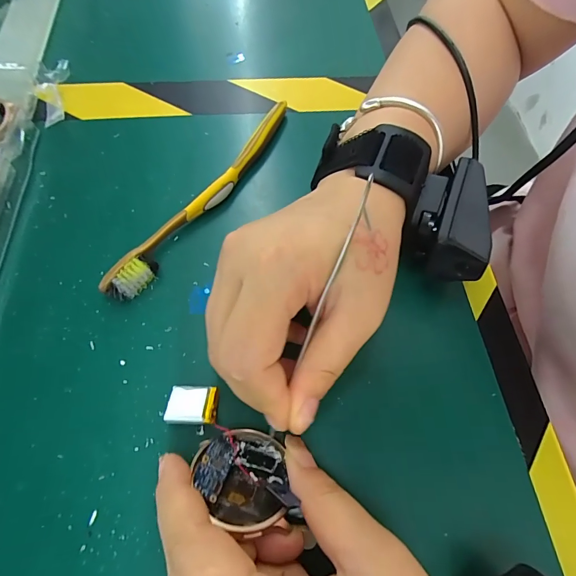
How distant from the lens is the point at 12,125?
23.8cm

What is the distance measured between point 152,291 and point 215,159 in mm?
107

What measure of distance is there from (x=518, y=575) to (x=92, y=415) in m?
0.19

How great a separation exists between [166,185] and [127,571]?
20.7 centimetres

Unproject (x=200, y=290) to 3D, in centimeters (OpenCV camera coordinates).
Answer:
(-5.0, 0.2, 20.3)

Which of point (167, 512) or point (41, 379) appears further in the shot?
point (41, 379)

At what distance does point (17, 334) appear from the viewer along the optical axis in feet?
0.62

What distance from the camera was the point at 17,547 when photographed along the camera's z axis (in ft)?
0.49

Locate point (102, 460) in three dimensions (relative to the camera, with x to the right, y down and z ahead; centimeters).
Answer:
(-8.6, 8.0, 16.5)

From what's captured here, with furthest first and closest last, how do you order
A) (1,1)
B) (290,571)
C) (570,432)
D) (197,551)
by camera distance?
(1,1) → (570,432) → (290,571) → (197,551)

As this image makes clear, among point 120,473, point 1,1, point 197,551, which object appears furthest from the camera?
point 1,1

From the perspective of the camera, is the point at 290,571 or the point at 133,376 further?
the point at 133,376

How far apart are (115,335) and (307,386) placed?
112 mm

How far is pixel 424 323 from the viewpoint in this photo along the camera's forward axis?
0.687 feet

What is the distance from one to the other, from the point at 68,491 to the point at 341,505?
0.12 m

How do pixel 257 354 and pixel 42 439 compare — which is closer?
pixel 257 354

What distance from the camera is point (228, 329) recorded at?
12.9 cm

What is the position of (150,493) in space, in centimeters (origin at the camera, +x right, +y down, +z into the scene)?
(-6.2, 9.2, 15.9)

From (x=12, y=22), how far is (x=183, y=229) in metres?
0.27

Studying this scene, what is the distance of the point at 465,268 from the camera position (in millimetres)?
181

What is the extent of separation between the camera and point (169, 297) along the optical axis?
7.90 inches

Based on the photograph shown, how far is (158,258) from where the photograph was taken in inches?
8.35

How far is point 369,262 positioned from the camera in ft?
0.47
